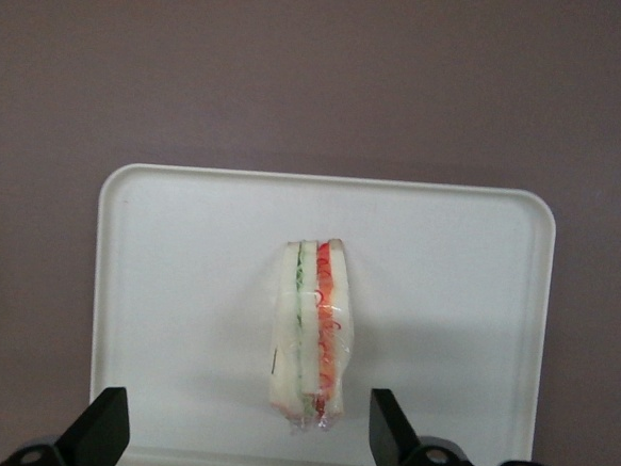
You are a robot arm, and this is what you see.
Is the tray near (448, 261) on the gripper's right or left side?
right
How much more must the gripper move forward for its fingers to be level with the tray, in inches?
approximately 8 inches
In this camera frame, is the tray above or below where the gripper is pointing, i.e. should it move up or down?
up
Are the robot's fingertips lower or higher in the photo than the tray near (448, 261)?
lower
